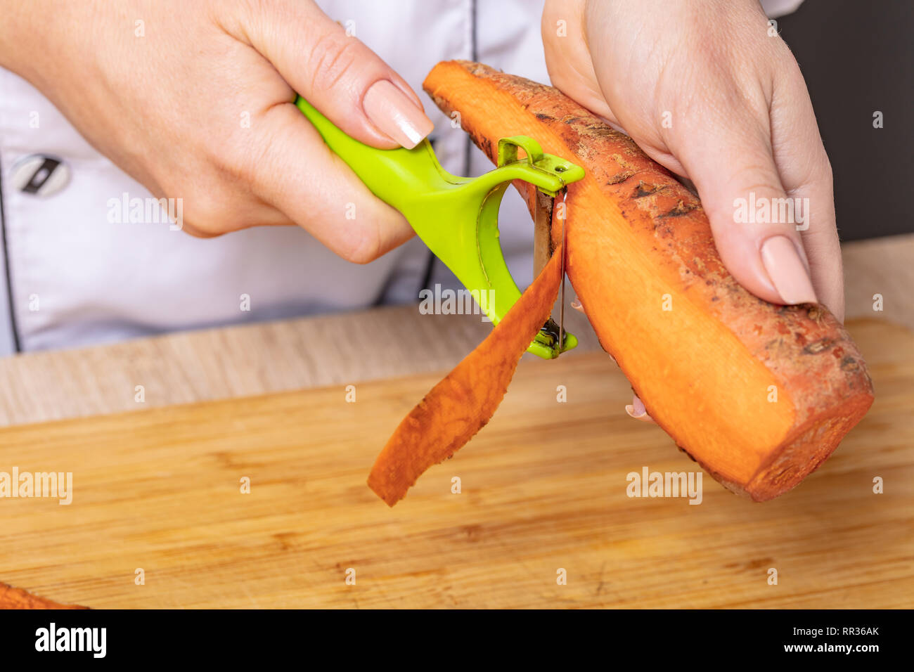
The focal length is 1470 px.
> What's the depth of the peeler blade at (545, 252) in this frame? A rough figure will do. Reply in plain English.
That's 44 cm.
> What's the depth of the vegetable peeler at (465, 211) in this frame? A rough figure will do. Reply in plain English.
44 cm or so.
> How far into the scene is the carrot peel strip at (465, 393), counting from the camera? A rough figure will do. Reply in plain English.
Its depth is about 40 cm.
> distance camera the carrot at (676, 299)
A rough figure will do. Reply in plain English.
It's 40 cm away.
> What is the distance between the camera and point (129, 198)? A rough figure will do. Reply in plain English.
I'd estimate 59 cm.
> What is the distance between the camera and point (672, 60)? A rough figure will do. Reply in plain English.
44 cm.
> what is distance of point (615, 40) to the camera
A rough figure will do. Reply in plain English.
Looks like 46 cm.
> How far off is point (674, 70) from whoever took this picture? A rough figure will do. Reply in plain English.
44 cm.
